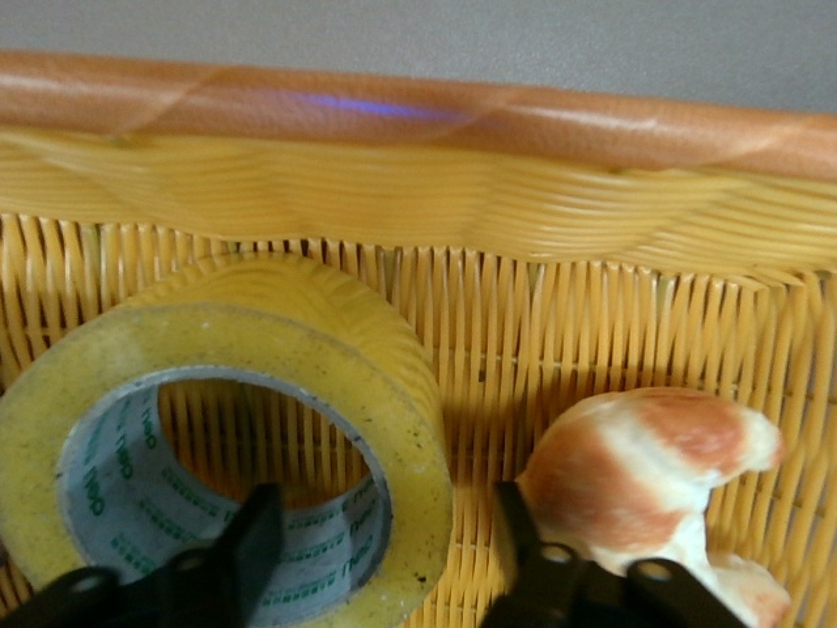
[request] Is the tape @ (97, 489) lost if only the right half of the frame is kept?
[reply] Yes.
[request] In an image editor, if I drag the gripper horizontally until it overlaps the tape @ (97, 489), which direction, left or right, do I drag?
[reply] Left.
